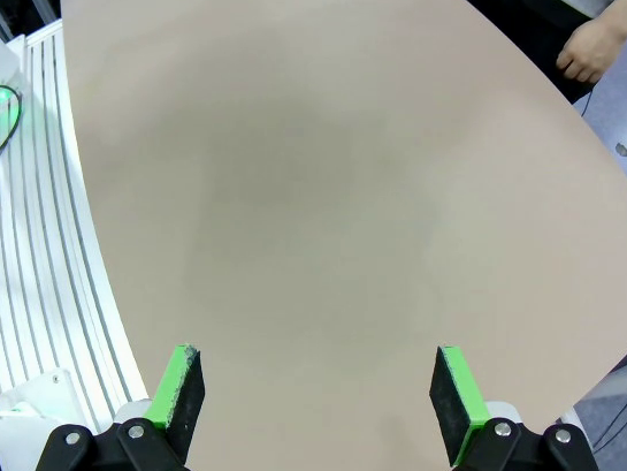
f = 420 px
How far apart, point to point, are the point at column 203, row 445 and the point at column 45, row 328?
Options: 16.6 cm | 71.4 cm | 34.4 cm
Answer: 34.4 cm
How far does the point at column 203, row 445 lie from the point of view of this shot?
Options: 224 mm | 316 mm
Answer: 316 mm
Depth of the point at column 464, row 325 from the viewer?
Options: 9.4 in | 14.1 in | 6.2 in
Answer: 14.1 in
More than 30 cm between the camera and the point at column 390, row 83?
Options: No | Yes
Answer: Yes
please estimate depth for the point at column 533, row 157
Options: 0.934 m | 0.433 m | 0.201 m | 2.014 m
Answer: 0.433 m
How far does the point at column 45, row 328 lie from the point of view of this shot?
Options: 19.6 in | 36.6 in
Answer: 19.6 in
